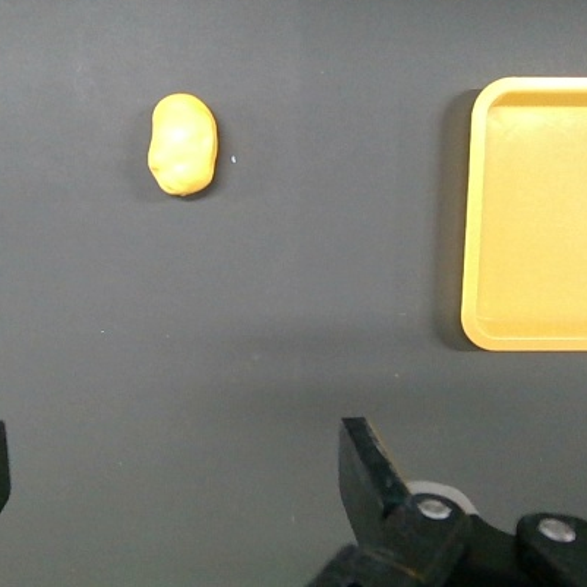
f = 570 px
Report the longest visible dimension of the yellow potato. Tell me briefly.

End to end, the yellow potato spans about 9.2 centimetres.

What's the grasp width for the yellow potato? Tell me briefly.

A grasp on the yellow potato requires a jaw opening of about 6.0 centimetres.

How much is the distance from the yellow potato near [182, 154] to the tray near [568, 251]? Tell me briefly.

The estimated distance from the tray near [568, 251] to the yellow potato near [182, 154] is 39.6 centimetres.

